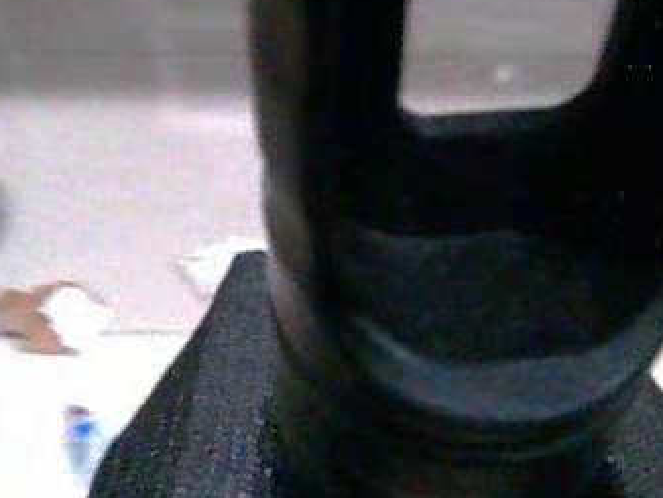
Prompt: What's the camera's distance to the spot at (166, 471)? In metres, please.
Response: Depth: 0.06 m.

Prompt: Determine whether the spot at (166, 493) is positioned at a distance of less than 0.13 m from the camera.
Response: yes

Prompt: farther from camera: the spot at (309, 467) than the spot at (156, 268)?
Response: no

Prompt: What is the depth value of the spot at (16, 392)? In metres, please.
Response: The camera is 0.84 m from the spot at (16, 392).

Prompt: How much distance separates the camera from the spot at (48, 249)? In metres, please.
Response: Somewhere near 0.97 m.

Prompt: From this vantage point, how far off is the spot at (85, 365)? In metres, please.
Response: 0.86 m from the camera.

